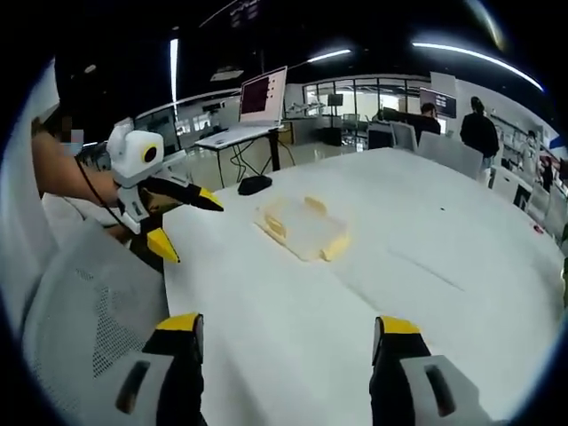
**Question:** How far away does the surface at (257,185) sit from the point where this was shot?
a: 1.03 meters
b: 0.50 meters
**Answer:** b

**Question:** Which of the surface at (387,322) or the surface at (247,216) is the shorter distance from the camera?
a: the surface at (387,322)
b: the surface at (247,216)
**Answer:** a

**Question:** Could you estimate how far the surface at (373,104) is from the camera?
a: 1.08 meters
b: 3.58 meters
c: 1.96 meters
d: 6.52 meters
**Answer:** b

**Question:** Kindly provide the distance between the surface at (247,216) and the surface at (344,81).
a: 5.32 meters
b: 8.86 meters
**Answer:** a

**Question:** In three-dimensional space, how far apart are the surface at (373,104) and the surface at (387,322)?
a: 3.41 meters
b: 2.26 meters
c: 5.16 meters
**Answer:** c

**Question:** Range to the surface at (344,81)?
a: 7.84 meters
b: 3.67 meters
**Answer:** b

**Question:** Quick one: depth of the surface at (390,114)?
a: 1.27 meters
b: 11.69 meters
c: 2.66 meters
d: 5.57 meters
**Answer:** c

